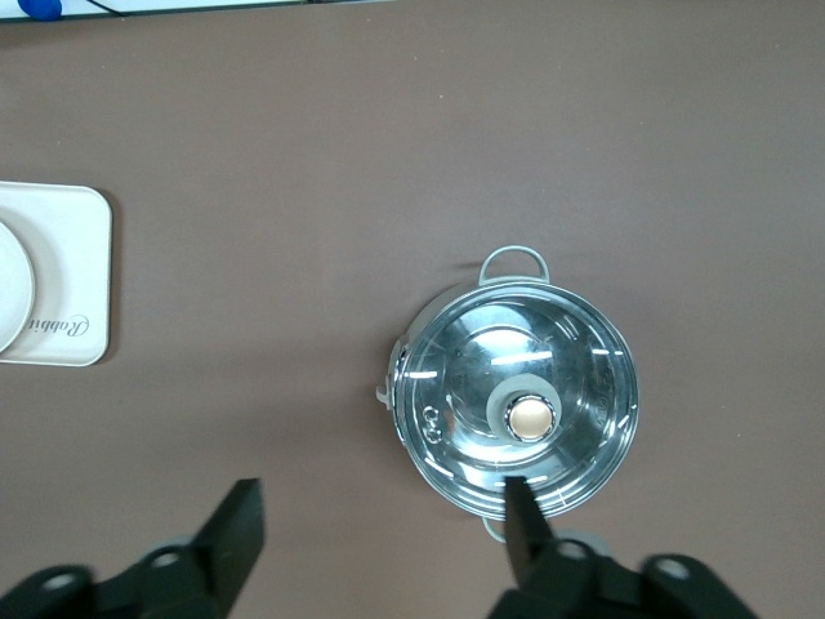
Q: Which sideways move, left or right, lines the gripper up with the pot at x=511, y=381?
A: Right.
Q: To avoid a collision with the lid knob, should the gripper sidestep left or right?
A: Left.
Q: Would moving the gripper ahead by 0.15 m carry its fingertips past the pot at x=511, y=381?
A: No.
